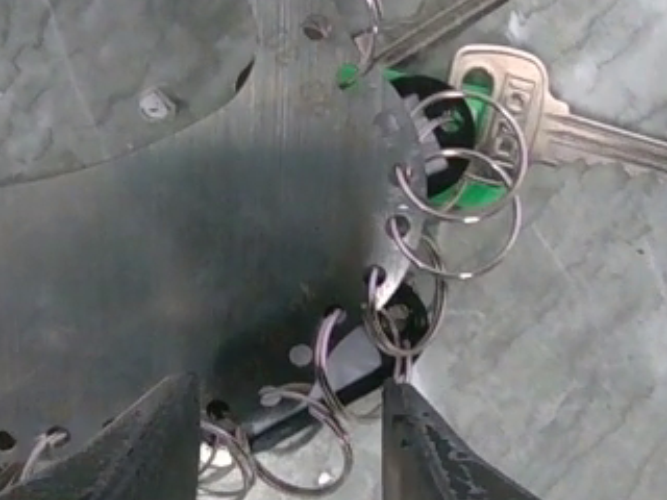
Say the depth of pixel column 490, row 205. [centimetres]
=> 17.3
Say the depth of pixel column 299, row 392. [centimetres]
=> 16.9
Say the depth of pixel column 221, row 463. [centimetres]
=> 17.2
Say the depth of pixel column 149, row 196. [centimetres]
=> 15.8
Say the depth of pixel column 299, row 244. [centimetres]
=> 16.3
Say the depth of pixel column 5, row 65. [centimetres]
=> 15.4
